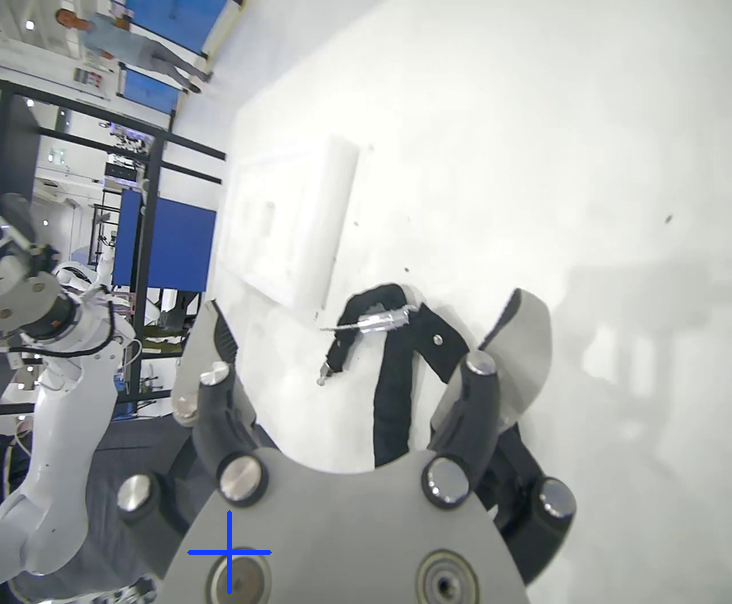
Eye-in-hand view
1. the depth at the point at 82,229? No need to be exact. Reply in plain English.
Somewhere near 3927 mm.
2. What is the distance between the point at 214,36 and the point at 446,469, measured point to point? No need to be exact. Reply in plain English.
roughly 5023 mm
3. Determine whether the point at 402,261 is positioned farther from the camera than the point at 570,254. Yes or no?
Yes
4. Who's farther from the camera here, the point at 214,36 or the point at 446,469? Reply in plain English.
It would be the point at 214,36.
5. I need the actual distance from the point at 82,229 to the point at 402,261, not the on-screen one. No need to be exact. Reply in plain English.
Best guess: 5655 mm.
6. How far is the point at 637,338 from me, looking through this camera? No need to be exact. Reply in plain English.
The point at 637,338 sits about 137 mm away.
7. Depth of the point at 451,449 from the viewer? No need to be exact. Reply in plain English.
Looks like 63 mm.
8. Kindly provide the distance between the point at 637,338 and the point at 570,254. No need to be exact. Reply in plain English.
Close to 59 mm.
